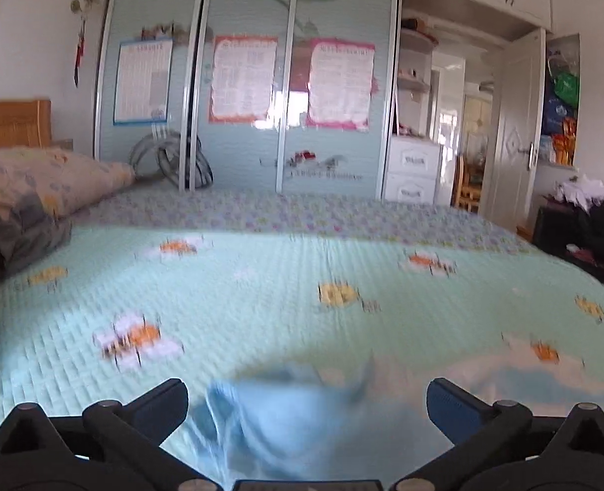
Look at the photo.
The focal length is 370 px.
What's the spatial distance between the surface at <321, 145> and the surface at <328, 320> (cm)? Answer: 208.7
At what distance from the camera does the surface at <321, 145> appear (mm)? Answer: 2467
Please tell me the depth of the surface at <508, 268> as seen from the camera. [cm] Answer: 85.0
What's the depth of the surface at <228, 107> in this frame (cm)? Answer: 240.0
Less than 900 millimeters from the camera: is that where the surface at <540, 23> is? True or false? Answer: False
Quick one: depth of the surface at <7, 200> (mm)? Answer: 795
